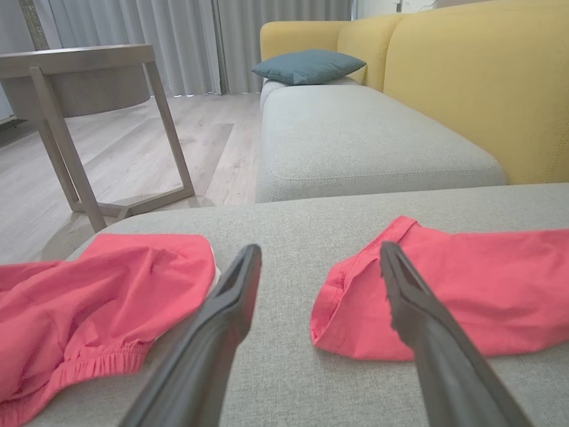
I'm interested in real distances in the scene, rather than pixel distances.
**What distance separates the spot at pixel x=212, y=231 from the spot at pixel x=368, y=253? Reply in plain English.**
A straight line from the spot at pixel x=212, y=231 to the spot at pixel x=368, y=253 would be 20.8 cm long.

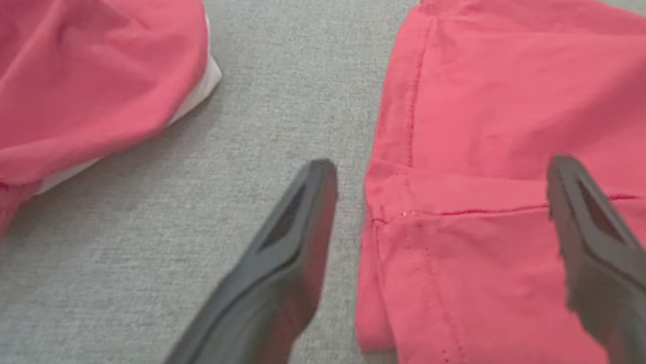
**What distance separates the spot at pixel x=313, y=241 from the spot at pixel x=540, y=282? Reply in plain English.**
A straight line from the spot at pixel x=313, y=241 to the spot at pixel x=540, y=282 would be 10.0 cm long.

